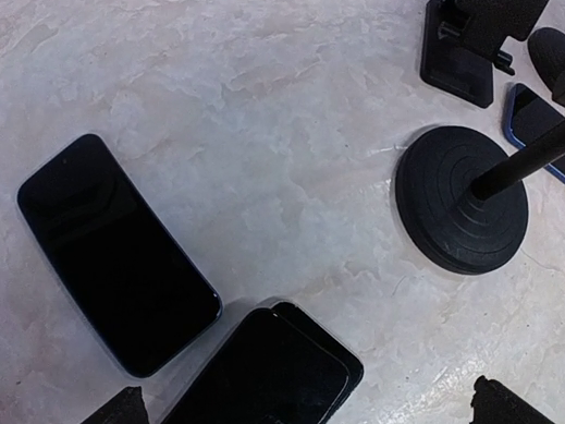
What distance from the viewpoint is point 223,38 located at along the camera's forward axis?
0.907 feet

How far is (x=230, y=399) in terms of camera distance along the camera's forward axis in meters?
0.189

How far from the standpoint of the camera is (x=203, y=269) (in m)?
0.225

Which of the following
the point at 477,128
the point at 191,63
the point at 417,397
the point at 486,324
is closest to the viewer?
the point at 417,397

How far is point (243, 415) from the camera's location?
0.188 m

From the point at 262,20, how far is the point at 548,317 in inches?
13.08

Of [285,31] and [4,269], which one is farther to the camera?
[285,31]

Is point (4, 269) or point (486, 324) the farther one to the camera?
point (486, 324)

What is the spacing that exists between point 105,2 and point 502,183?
13.42 inches

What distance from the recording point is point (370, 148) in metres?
0.265

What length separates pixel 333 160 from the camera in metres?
0.258

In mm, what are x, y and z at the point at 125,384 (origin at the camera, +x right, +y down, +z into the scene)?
(-93, 100, 198)

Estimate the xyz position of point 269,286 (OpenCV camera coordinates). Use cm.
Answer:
(-0.8, 4.4, 22.7)

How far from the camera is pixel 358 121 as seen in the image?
27.0cm

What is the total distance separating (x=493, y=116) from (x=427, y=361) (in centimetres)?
21.4

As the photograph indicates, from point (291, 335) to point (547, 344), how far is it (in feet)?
0.681

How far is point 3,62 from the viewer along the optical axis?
24.7 centimetres

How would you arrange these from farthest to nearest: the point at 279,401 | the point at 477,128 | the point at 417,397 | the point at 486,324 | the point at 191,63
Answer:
the point at 477,128 → the point at 191,63 → the point at 486,324 → the point at 417,397 → the point at 279,401

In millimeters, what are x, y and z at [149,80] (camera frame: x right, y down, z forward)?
(-97, -95, 258)

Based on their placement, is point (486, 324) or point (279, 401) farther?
point (486, 324)

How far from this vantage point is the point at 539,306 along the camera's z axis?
0.247 m

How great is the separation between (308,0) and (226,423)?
32.4cm

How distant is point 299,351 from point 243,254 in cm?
6.7
